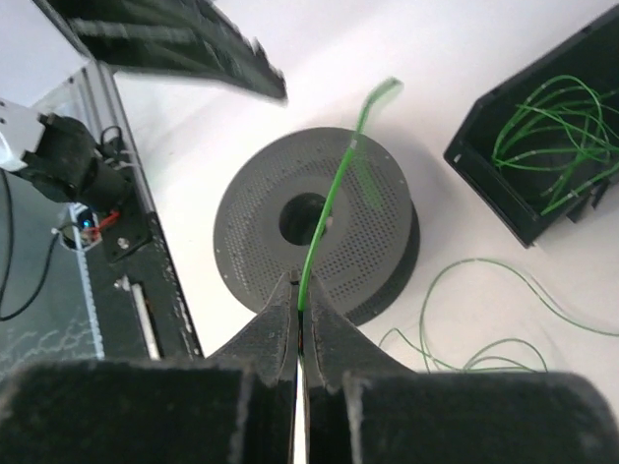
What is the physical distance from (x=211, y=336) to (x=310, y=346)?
16.03 inches

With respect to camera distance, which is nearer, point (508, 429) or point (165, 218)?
point (508, 429)

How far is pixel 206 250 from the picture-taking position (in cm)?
51.0

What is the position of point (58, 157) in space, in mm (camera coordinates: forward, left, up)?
(467, 280, 83)

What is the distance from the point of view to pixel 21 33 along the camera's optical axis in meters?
0.664

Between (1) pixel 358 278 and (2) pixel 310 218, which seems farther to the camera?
(2) pixel 310 218

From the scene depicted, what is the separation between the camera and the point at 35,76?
2.377ft

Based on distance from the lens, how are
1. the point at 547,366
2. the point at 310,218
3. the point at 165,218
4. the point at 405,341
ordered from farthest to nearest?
the point at 165,218, the point at 310,218, the point at 405,341, the point at 547,366

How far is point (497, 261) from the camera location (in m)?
0.391

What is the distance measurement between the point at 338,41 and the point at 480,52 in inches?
7.16

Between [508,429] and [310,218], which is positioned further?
[310,218]

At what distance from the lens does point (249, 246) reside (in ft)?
1.350

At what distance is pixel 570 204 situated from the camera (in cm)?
32.2

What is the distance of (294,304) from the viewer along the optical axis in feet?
0.365

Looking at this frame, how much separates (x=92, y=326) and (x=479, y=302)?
1.479 ft

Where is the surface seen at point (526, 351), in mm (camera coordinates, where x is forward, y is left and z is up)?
(356, -183, -101)

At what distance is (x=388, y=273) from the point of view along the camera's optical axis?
0.354 metres

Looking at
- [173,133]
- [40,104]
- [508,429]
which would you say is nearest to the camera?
[508,429]

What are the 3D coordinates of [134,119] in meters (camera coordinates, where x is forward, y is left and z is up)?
(0.648, 0.270, 0.173)

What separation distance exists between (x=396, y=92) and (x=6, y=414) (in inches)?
20.19

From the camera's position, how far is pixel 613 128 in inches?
15.38

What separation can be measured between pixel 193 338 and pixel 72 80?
0.556 m

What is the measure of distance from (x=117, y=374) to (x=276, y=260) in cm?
36.4
